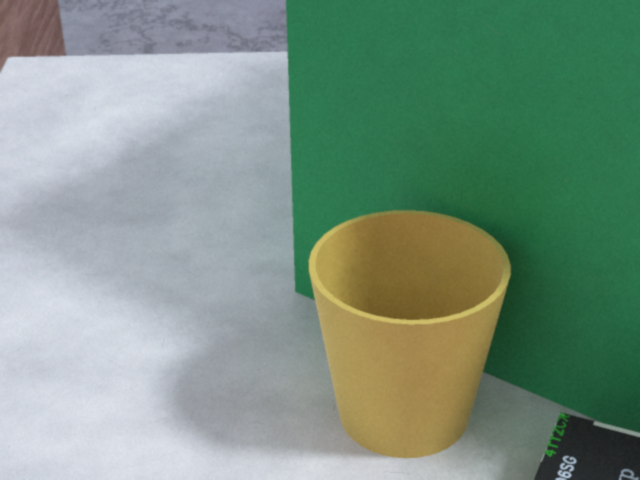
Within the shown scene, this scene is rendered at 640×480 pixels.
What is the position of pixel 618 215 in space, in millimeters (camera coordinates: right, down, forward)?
(130, -11, 502)

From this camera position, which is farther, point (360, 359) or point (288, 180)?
point (288, 180)

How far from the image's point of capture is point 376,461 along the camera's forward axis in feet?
1.779

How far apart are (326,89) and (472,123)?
0.083 m

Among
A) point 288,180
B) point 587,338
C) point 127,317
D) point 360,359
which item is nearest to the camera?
point 360,359

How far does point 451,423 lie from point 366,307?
7.3 centimetres

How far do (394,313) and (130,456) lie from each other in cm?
14.7

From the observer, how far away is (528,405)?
0.574 m

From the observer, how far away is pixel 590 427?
0.517 metres

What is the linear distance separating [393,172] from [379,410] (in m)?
0.120

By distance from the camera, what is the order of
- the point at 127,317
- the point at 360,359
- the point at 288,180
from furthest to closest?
the point at 288,180
the point at 127,317
the point at 360,359

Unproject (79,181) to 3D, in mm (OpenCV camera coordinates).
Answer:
(-159, -39, 765)

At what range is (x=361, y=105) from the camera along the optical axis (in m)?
0.563

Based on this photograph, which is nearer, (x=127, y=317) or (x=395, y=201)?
(x=395, y=201)

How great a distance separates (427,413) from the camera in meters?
0.523

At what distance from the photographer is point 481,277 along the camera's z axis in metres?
0.545

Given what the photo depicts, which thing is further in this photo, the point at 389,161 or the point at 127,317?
the point at 127,317

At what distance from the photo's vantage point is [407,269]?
0.569m

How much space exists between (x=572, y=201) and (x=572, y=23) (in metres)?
0.083

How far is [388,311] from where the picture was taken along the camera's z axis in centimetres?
57.8

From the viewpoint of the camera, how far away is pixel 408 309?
578 mm

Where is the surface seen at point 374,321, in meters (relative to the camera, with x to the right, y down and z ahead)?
(0.023, 0.034, 0.487)

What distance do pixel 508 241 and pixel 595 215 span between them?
5.0 centimetres
